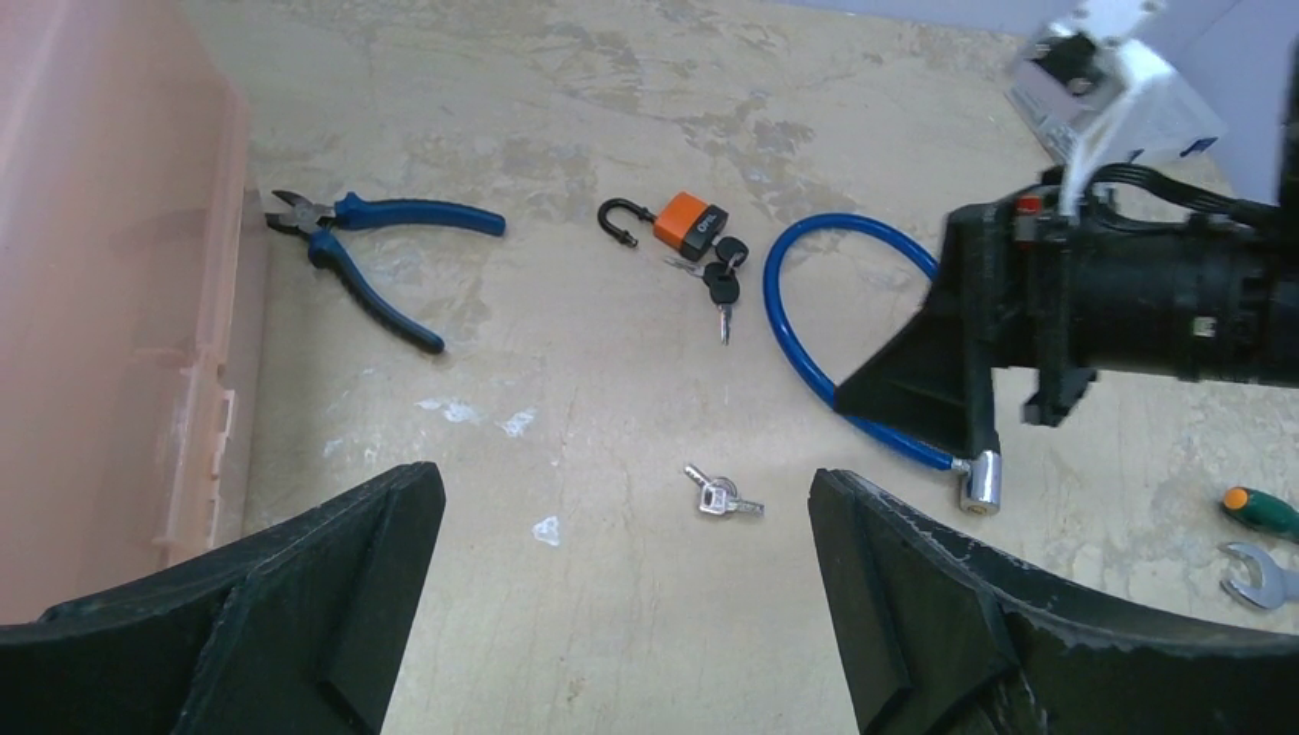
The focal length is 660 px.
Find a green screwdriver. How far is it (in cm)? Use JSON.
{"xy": [1252, 506], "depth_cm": 48.8}
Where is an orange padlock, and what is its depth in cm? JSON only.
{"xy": [691, 221], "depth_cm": 48.7}
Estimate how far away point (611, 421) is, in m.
0.43
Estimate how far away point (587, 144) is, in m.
0.53
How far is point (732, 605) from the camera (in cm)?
39.2
